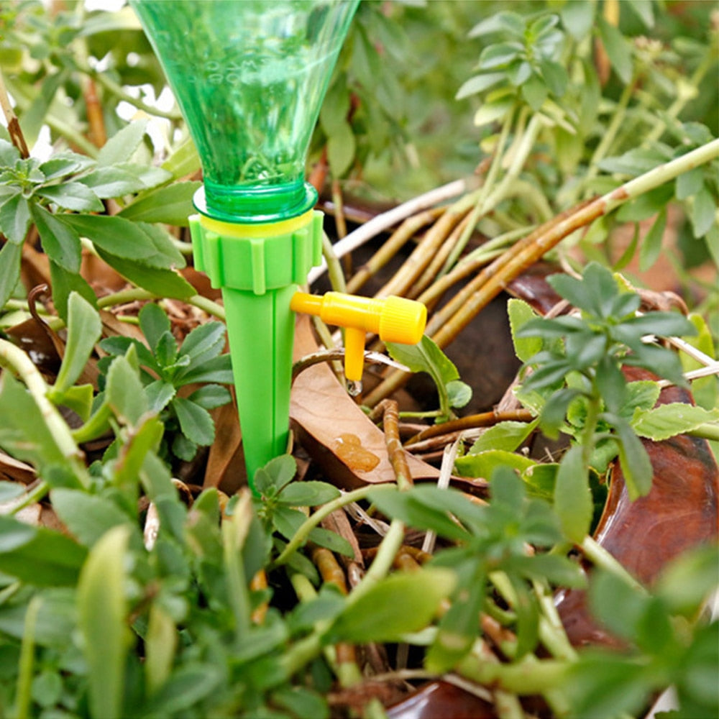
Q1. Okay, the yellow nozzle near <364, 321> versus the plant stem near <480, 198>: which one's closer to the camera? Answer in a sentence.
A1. That's the yellow nozzle.

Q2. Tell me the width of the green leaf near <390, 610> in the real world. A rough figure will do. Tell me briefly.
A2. Close to 12 millimetres.

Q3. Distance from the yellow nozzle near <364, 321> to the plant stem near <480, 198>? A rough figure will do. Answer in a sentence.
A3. I get 139 millimetres.

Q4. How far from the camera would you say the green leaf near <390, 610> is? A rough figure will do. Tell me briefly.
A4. Roughly 229 millimetres.

